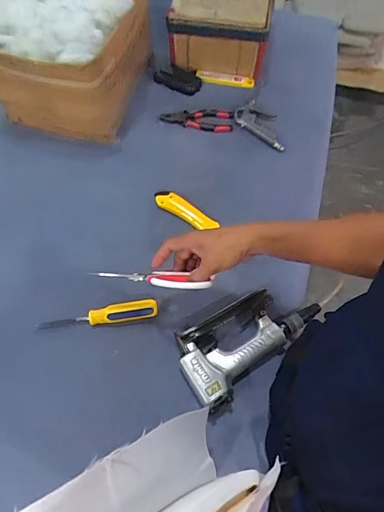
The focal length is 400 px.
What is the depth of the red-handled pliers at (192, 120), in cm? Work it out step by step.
Edges: (159, 118), (233, 121)
True size across the view ≈ 15.7 cm
Apparent size = √((233 - 159)² + (121 - 118)²) = 74 px
Depth = focal length · true size / apparent size = 400 · 15.7 / 74 = 84.9 cm
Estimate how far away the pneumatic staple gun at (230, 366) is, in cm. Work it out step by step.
Edges: (210, 412), (320, 304)
True size across the view ≈ 25.2 cm
Apparent size = √((320 - 210)² + (412 - 304)²) = 154 px
Depth = focal length · true size / apparent size = 400 · 25.2 / 154 = 65.5 cm
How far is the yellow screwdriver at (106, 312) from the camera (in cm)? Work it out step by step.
Edges: (37, 327), (158, 308)
True size across the view ≈ 20.7 cm
Apparent size = √((158 - 37)² + (327 - 308)²) = 122 px
Depth = focal length · true size / apparent size = 400 · 20.7 / 122 = 67.9 cm
